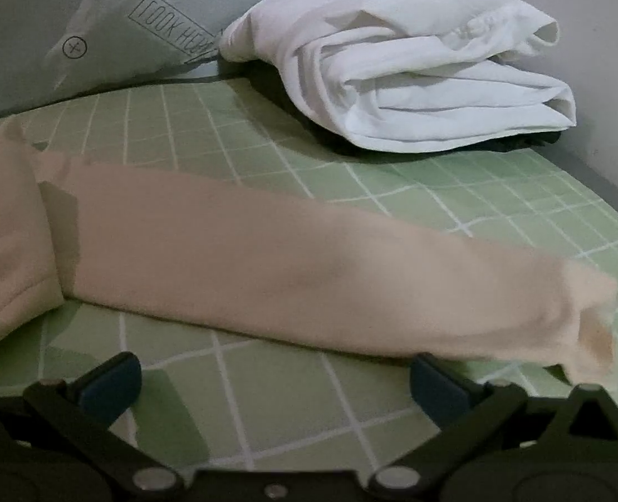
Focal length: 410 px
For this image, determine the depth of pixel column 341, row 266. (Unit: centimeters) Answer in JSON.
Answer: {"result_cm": 19.8}
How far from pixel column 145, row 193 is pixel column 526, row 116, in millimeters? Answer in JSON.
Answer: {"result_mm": 285}
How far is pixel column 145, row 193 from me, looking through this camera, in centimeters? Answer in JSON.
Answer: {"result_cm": 24.6}
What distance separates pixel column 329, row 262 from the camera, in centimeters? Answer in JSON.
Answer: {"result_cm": 19.9}
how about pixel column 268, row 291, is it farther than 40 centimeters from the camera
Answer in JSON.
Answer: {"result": false}
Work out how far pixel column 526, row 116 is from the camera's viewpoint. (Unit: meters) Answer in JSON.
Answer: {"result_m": 0.282}
